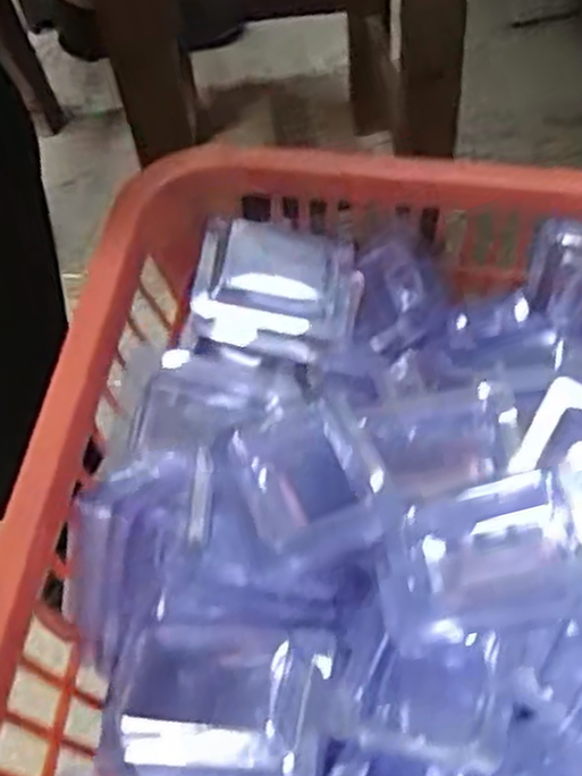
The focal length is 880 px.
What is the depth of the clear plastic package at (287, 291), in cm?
48.1
